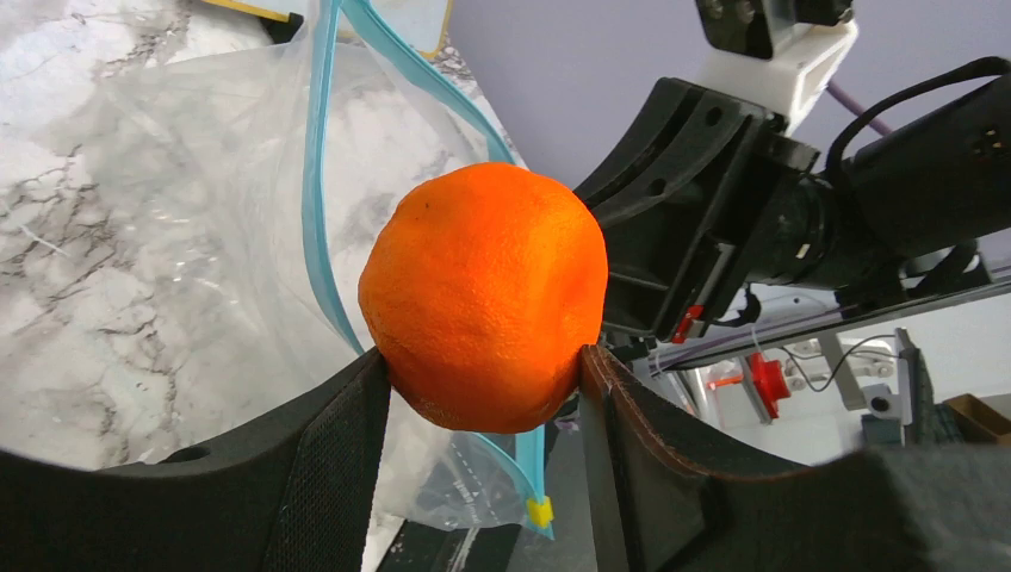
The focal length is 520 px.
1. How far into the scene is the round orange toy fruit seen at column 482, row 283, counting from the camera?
11.4cm
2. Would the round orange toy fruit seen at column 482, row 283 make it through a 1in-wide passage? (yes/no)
no
